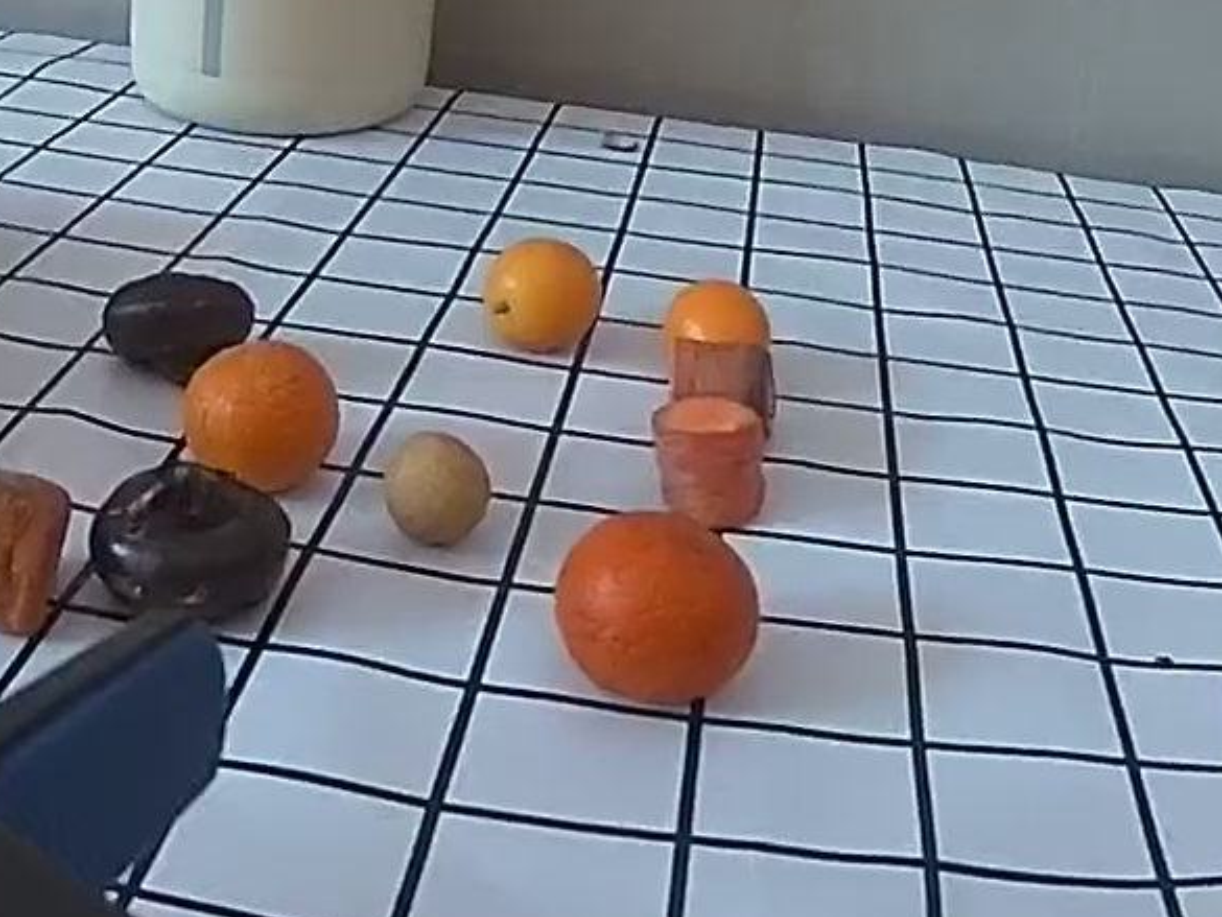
- If this photo were rotated a full 360 degrees, would the large orange at x=650, y=598 end up to the right or left of the dark oval fruit at x=163, y=324?
- Right
- To list the dark oval fruit at x=163, y=324 after the large orange at x=650, y=598 when naming things across the image from one edge to the other, which edge, left or right, do you begin at?
- Right
